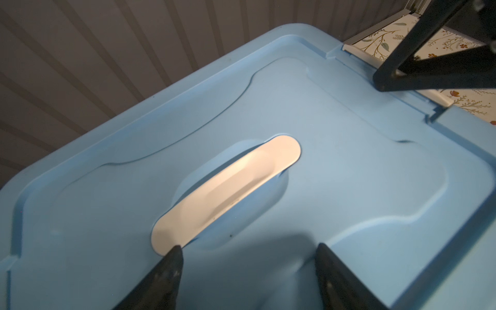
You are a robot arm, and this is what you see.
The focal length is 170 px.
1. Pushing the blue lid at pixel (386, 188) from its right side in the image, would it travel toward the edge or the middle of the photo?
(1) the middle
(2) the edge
1
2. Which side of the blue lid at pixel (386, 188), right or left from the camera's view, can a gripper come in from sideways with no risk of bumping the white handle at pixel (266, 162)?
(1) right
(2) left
1
